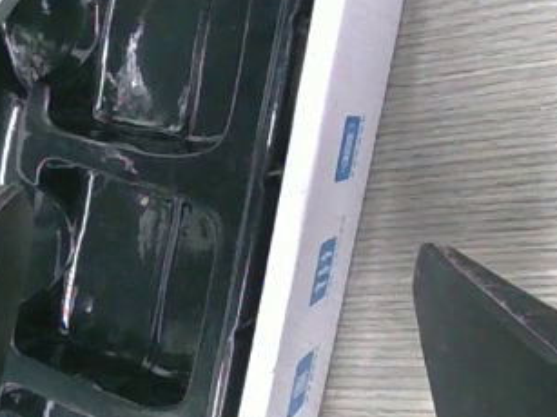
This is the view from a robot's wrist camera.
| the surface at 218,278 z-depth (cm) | 18 |
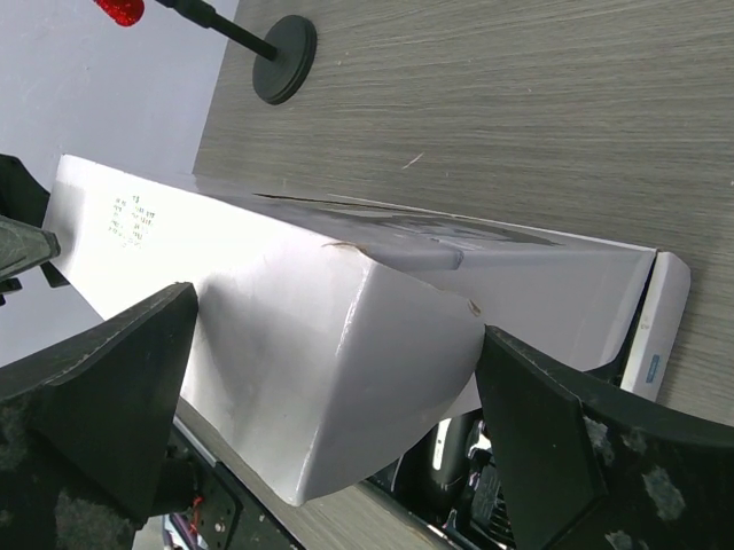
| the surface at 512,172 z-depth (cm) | 38 |
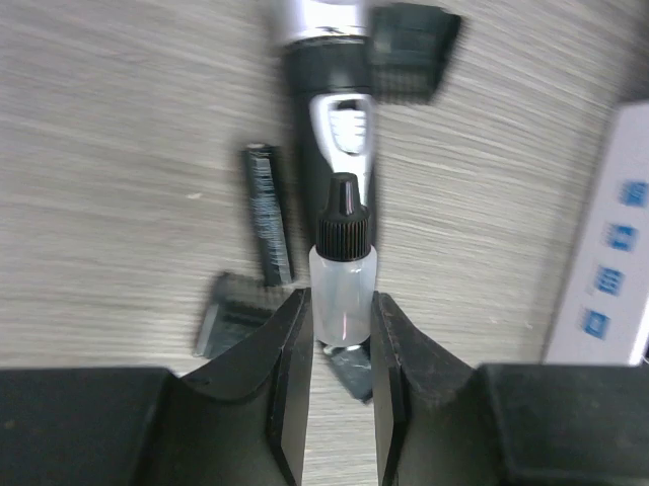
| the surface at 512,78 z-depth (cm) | 26 |
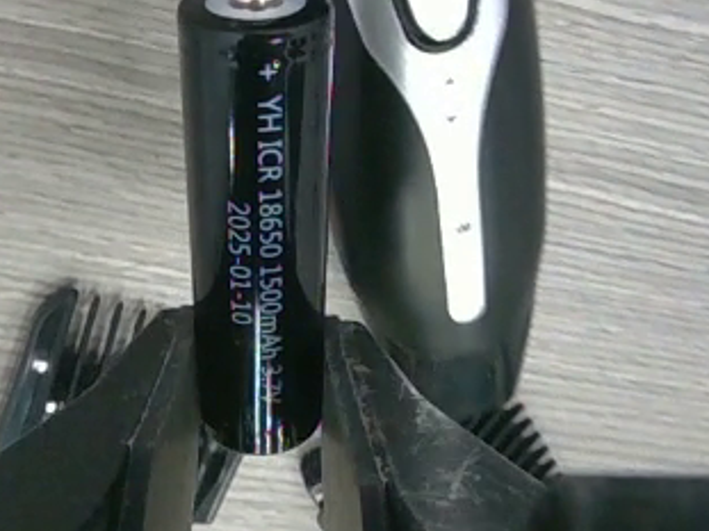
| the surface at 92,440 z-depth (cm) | 9 |
